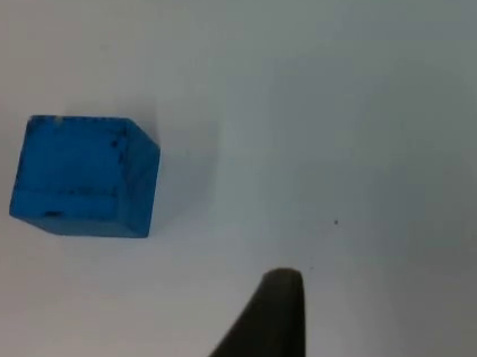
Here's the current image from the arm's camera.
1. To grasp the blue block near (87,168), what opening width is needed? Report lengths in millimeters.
66 mm.
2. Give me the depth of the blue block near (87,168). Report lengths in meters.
0.323 m.
